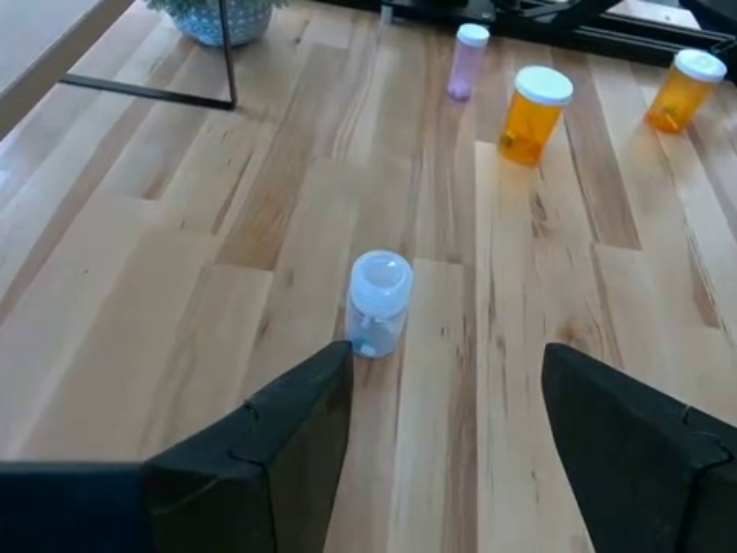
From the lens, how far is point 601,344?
31.8 centimetres

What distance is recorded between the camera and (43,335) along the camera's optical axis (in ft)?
0.963

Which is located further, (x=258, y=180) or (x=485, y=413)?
(x=258, y=180)

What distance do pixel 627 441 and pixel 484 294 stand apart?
0.270 meters

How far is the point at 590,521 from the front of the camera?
0.082 metres

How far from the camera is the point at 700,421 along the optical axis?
0.066 m

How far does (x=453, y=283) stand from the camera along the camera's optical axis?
1.112 feet

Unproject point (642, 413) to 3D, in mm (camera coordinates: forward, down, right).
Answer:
(68, 20, 40)

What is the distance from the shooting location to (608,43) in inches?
21.74

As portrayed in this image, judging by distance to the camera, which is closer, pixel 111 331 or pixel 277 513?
pixel 277 513

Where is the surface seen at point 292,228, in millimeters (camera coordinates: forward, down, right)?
(357, -34, -53)

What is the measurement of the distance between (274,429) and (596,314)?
0.316 meters

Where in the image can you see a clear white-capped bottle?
(380, 300)

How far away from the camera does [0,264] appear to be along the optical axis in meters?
0.319

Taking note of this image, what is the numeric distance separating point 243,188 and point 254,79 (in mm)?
142

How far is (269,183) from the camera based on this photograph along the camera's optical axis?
0.382 metres

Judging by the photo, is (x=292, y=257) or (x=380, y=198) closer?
(x=292, y=257)

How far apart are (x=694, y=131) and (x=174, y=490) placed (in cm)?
59.0
